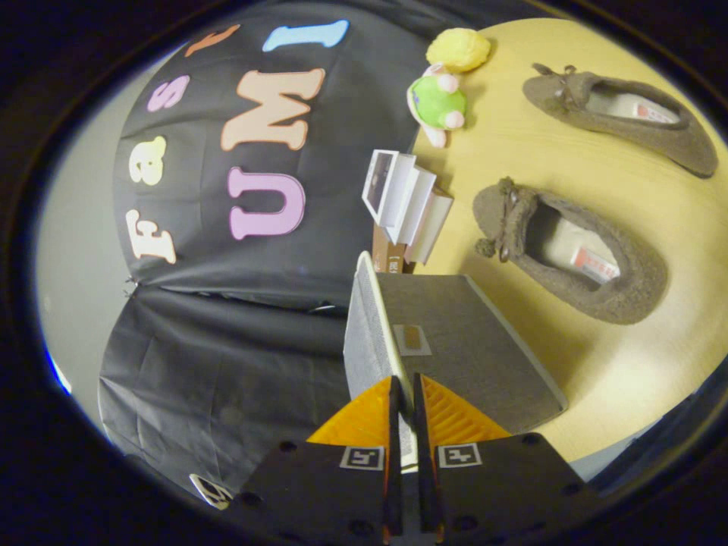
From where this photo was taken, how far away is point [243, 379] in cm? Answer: About 68.5 centimeters.
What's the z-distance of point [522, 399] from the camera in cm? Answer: About 14.9 centimeters.
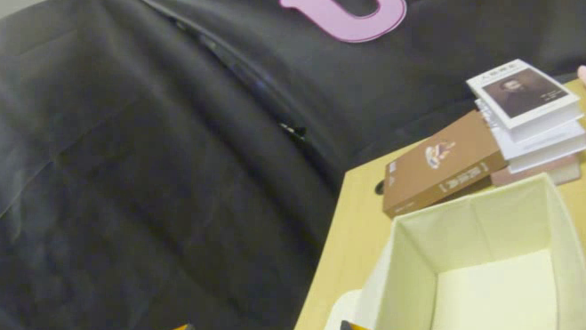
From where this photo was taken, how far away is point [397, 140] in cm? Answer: About 92.5 centimeters.
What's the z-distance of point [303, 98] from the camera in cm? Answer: About 93.4 centimeters.
